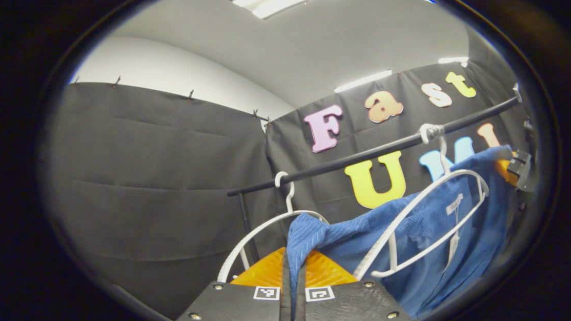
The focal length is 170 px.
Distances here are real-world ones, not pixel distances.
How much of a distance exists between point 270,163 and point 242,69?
1.714 m

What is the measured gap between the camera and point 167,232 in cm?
52.7

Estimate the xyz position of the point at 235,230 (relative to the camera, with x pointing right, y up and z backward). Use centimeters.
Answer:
(-26.6, -41.8, -76.4)

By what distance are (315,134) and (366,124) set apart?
1.096 ft

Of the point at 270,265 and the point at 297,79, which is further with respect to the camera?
the point at 297,79

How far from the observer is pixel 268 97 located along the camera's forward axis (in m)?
2.163

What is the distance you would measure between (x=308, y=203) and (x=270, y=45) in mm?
2024

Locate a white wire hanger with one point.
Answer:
(423, 205)

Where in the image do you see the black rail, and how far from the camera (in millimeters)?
(371, 151), 231 millimeters

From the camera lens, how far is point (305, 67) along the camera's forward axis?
1.985 m

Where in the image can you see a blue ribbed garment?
[423,231]

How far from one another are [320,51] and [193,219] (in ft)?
7.757

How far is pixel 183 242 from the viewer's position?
1.819ft

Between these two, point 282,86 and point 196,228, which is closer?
point 196,228

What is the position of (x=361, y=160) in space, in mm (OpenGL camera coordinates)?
(122, 1, -243)

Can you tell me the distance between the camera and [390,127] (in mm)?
768

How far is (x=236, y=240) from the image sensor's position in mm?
735

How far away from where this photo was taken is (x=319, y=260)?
104mm

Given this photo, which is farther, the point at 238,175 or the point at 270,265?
the point at 238,175

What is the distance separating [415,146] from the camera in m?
0.649
